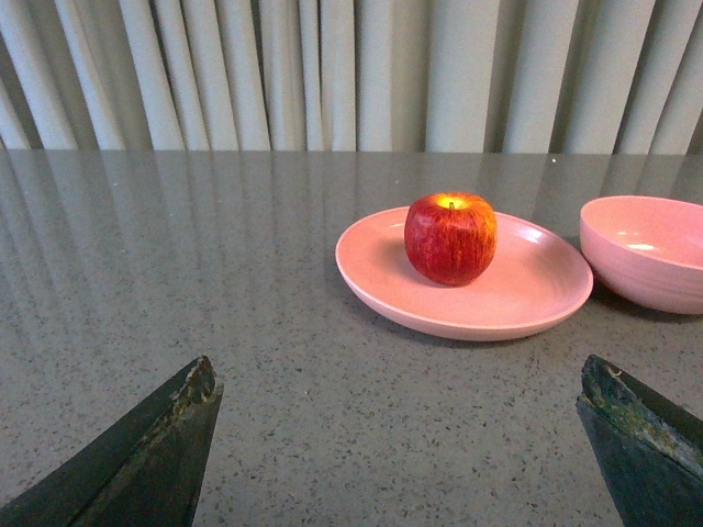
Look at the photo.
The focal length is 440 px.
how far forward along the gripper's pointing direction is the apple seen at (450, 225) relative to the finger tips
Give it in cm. 20.6
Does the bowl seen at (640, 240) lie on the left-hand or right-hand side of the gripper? right
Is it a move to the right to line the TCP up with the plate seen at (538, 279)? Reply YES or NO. YES
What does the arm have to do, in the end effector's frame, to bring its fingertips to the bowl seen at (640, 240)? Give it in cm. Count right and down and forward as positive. (24.9, 10.2, 27.0)
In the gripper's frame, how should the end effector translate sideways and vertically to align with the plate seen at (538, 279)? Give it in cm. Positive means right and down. (14.3, 11.4)
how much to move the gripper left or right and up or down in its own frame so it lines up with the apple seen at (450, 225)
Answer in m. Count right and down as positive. (0.062, 0.058)
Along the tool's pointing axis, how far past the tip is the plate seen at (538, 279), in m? 0.224
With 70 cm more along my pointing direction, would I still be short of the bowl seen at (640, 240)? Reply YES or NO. NO
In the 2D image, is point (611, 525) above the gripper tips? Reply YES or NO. NO
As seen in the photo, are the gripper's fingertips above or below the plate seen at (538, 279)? below
